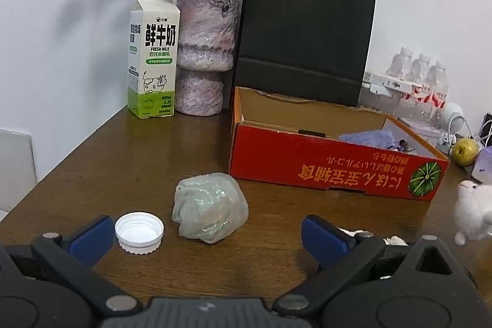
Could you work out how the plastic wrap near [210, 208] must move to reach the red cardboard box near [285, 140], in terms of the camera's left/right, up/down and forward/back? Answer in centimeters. right 8.6, then up 5.4, then forward 10.7
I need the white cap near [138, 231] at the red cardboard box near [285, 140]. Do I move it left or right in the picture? right
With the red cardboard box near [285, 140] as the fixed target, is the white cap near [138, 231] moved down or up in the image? up
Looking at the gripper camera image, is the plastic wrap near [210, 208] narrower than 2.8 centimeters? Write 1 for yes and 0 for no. 0
